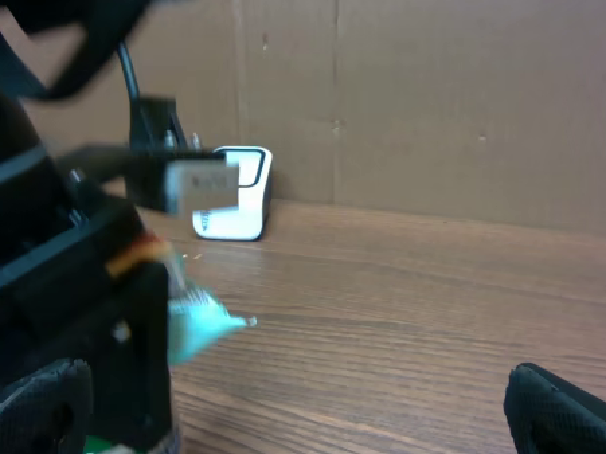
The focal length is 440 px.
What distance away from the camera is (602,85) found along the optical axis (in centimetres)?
49.3

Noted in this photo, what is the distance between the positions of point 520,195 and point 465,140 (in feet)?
0.340

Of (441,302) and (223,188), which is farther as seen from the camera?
(441,302)

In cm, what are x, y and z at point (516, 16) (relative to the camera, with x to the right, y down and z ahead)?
(24.3, -23.9, 49.0)

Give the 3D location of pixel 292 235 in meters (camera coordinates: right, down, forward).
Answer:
(-0.014, 0.011, 0.566)

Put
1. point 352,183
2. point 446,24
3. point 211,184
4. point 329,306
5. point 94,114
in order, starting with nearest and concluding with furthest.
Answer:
1. point 211,184
2. point 329,306
3. point 446,24
4. point 352,183
5. point 94,114

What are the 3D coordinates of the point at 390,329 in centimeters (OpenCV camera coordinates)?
(7.9, 9.3, 39.7)

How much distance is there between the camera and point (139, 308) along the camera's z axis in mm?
150

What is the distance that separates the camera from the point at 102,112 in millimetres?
731

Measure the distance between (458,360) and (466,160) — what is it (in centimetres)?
30.5

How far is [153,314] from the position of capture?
156mm

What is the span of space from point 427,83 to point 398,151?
94mm

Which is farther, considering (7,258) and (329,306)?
(329,306)

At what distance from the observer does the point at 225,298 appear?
44.0 cm

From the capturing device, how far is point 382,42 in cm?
54.5

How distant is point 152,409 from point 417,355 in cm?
25.3

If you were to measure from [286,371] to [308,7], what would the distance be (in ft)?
1.466

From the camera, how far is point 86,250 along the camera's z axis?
0.132 metres

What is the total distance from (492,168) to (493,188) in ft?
0.092

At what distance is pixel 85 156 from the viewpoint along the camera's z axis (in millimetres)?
167

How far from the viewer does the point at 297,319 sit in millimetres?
412

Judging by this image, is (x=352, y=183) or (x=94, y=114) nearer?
(x=352, y=183)

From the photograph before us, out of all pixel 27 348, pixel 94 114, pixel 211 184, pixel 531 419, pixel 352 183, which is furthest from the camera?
pixel 94 114
